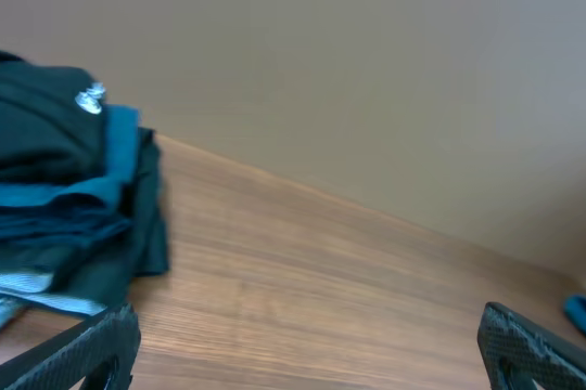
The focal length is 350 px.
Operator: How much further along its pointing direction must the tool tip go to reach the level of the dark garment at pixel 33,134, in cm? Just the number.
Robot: 18.5
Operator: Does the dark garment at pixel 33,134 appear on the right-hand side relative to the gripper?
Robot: no
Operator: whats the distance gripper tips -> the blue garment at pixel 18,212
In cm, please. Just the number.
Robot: 25.3
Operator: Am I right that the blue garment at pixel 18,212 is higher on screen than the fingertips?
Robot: yes
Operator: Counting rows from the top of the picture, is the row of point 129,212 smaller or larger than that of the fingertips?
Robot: smaller
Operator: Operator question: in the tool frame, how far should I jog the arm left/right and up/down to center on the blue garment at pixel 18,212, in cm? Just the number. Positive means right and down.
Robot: (-20.5, 4.6)
